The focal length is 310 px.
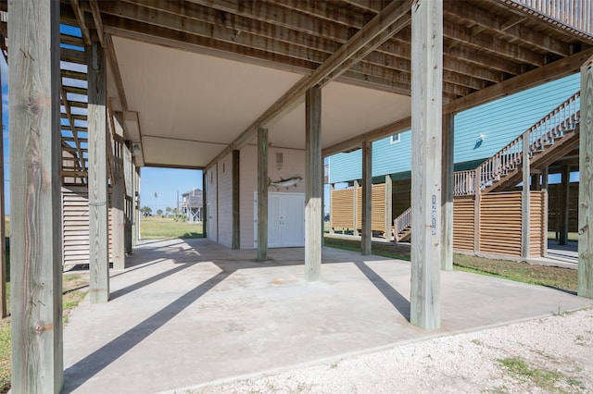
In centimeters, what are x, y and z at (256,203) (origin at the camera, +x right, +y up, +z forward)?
(-140, -21, 1084)

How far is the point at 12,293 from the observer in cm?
187

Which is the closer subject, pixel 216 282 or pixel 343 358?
pixel 343 358

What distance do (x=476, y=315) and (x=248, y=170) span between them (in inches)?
332

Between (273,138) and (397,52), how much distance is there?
5.47 meters

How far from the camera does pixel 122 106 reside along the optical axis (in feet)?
22.2

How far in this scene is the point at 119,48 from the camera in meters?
4.60

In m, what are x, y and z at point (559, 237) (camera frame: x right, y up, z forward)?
(10.70, -1.64, 12.76)

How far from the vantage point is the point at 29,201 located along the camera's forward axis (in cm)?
195

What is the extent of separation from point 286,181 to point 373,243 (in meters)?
5.30

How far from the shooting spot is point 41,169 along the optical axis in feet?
6.48

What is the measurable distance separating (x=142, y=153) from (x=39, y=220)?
11.0 meters

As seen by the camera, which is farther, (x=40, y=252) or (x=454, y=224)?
(x=454, y=224)

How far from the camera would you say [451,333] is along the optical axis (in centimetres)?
312

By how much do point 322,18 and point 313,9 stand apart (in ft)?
1.07

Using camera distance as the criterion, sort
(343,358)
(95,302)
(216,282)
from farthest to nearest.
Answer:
(216,282) > (95,302) > (343,358)

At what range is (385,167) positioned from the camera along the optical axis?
16031 mm

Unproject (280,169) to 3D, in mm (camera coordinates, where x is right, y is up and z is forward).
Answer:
(-583, 983, 11266)

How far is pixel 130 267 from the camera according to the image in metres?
6.92

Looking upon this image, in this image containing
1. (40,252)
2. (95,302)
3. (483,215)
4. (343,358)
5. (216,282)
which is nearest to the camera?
(40,252)

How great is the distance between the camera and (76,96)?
631 cm

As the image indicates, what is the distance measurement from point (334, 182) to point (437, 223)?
17344mm

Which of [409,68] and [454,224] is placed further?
[454,224]
